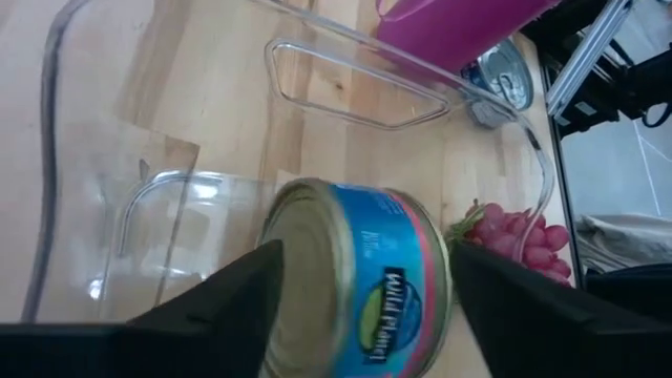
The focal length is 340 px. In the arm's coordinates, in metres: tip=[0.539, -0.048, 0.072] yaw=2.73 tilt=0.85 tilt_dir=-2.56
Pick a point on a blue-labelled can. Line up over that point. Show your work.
Blue-labelled can: pixel (361, 282)
Spot straight below the gripper: (370, 251)
Offset right in the picture ≈ -0.007 m
Offset up in the picture ≈ -0.011 m
Picture right, in the arm's axes = (cos(yaw), sin(yaw)) = (cos(2.73), sin(2.73)) = (-0.916, 0.400)
Picture up, in the arm's axes = (-sin(yaw), cos(yaw)) = (-0.400, -0.916)
Move = offset right × picture right + offset up × picture up = -0.007 × (-0.916, 0.400) + (-0.011) × (-0.400, -0.916) = (0.011, 0.007) m
Target = tip + move = (0.539, -0.048) + (0.011, 0.007) = (0.550, -0.041) m
Length of the move = √(0.011² + 0.007²) = 0.013 m
Already lined up (within 0.02 m)? 0.013 < 0.02, so yes
